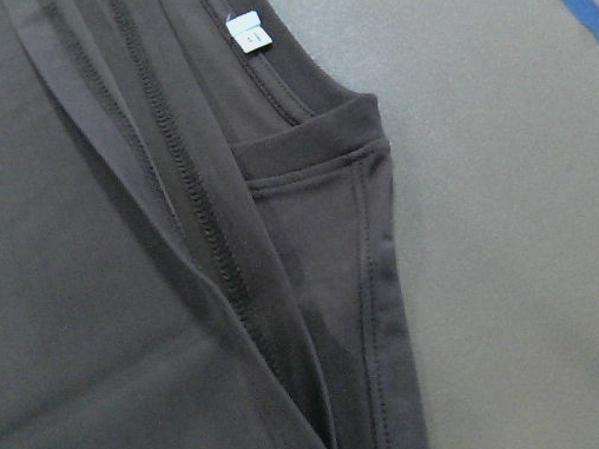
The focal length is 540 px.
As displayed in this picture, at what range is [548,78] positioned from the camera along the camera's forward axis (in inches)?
8.03

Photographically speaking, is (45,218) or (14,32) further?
(14,32)

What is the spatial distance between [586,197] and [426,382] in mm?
83

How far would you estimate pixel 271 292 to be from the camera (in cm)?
18.6

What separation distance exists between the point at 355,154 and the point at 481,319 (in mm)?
71

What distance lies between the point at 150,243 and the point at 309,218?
59 millimetres

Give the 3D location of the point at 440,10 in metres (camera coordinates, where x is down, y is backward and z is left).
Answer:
(-0.086, -0.220, -0.056)

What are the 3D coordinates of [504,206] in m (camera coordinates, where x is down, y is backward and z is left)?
(-0.006, -0.189, -0.070)

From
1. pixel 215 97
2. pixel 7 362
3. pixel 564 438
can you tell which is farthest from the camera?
pixel 215 97

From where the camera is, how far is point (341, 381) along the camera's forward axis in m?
0.174

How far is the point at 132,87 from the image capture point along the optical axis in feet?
0.733

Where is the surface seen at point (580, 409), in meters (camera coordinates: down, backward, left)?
(0.056, -0.165, -0.084)

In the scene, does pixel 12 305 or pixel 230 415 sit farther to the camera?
pixel 12 305

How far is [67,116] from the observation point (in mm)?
223

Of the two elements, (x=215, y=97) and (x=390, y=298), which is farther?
(x=215, y=97)

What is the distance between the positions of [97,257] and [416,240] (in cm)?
11.6

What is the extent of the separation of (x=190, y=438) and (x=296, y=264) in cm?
6.7

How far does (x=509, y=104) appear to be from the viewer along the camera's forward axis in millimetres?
202

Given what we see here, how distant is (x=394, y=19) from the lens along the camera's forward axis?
0.221m

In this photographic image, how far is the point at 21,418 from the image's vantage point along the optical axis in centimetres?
18.2

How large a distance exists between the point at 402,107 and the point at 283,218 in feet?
0.204

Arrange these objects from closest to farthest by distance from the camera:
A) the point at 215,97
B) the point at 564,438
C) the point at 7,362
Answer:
the point at 564,438 < the point at 7,362 < the point at 215,97

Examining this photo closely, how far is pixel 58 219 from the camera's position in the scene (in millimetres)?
206
